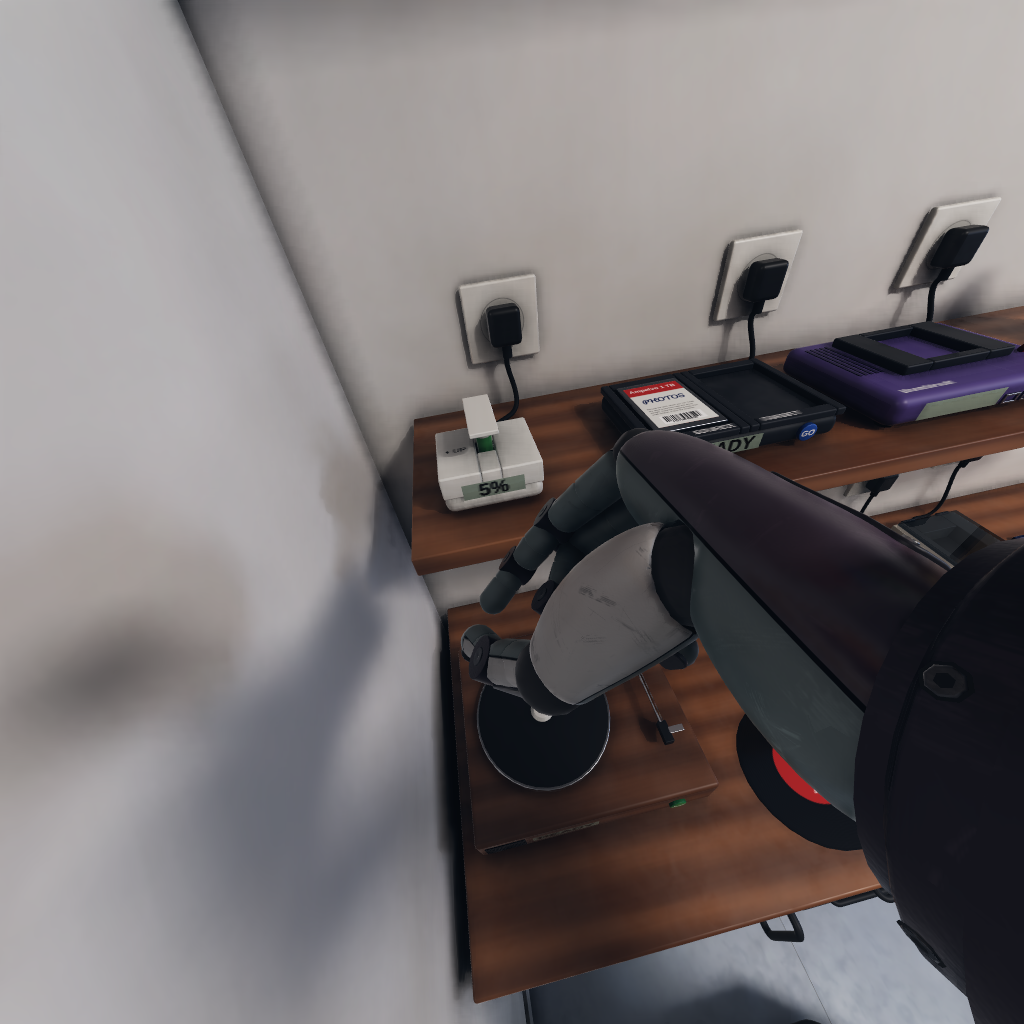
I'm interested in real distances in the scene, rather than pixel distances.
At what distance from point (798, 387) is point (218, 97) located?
564 mm

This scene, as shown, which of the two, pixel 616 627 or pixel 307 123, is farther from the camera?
pixel 307 123

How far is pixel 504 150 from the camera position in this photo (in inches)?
13.69

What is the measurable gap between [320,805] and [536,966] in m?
0.39

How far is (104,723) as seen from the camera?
0.420ft

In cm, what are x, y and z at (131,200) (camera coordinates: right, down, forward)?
(-18.7, -15.3, 18.7)

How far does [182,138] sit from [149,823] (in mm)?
369

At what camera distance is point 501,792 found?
0.49 meters

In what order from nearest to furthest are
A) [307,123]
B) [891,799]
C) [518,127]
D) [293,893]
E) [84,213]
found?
1. [891,799]
2. [84,213]
3. [293,893]
4. [307,123]
5. [518,127]

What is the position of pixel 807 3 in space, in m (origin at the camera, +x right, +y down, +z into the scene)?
(0.250, -0.430, 0.323)

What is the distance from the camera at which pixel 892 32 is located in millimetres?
344

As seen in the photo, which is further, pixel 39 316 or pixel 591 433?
pixel 591 433

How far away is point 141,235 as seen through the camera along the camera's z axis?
189 mm

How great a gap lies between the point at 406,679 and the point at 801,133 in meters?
0.72

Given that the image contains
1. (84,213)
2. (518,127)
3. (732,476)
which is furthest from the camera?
(518,127)

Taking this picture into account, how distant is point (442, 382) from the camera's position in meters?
0.48

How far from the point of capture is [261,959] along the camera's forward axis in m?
0.17

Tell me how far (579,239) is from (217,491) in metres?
0.41

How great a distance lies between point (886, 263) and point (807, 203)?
0.524 feet

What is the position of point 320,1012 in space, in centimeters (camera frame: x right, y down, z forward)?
(-10.2, 26.6, 20.3)

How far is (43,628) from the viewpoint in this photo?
117 millimetres

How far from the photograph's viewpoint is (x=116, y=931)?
0.12m

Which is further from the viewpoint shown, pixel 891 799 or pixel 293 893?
pixel 293 893
